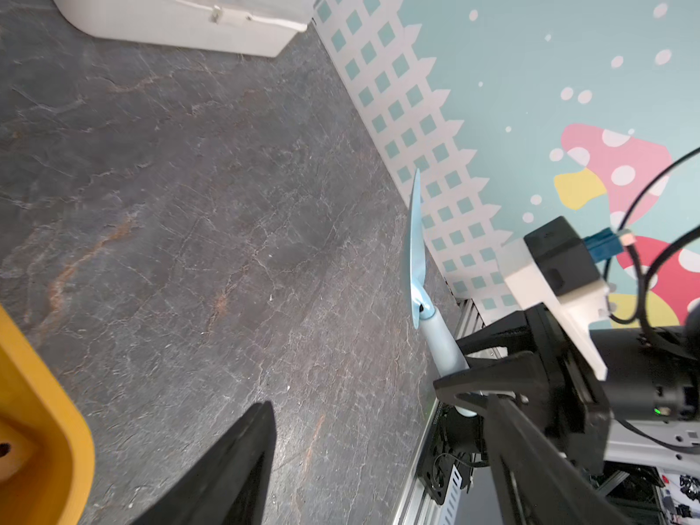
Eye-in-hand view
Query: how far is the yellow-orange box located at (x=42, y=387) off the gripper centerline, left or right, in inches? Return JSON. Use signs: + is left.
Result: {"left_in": 6.7}
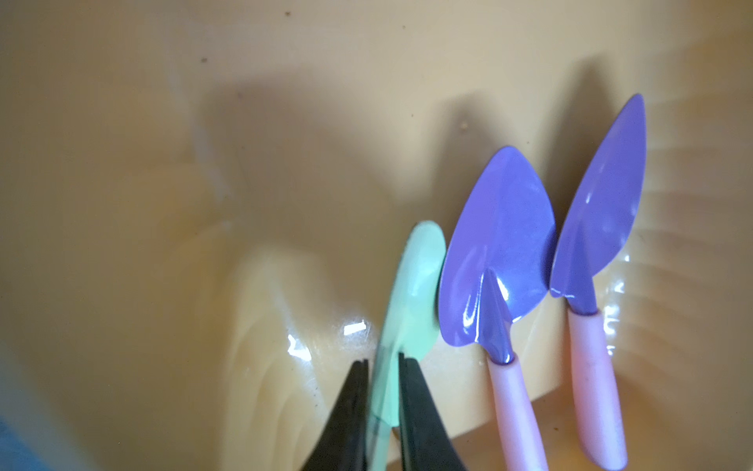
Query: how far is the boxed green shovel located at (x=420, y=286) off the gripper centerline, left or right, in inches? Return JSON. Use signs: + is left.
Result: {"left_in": -0.7}
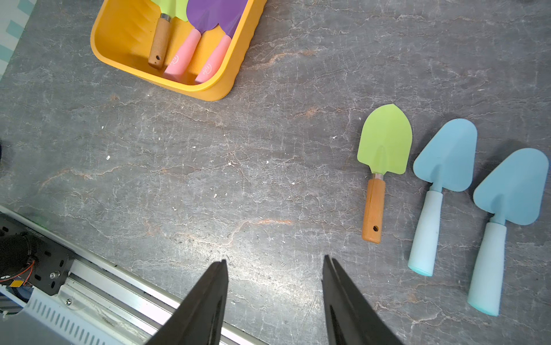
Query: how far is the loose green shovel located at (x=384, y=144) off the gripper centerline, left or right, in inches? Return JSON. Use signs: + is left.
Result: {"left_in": -6.6}
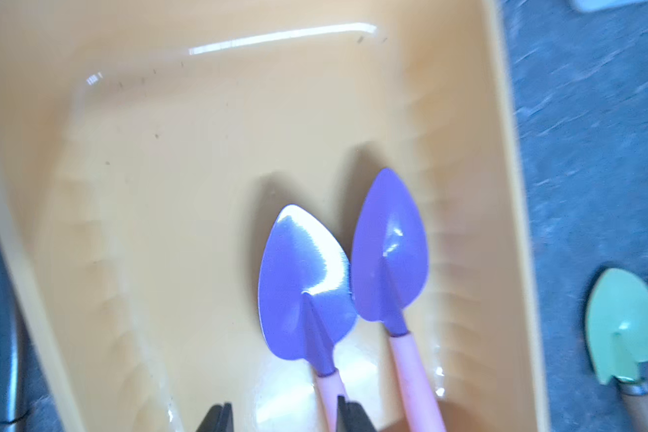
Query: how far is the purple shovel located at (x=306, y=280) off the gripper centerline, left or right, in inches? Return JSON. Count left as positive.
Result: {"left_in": -0.7}
